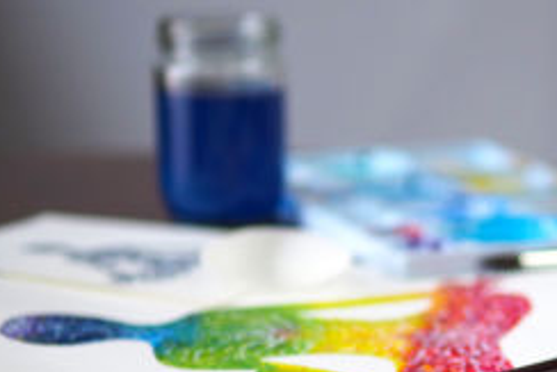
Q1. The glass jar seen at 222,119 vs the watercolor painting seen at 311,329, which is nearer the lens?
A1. the watercolor painting

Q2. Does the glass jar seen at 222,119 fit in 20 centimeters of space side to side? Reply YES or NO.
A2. YES

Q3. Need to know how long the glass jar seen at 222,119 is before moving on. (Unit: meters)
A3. approximately 0.122 meters

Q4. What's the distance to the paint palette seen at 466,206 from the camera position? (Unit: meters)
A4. approximately 0.988 meters

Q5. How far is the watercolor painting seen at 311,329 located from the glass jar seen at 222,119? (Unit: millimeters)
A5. approximately 225 millimeters

